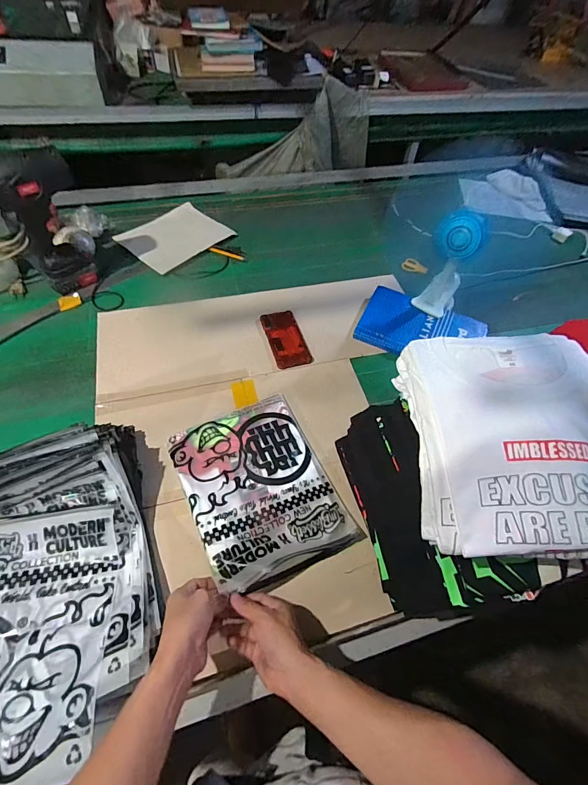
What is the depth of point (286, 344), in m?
0.838
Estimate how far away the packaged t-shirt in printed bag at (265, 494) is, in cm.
63.7
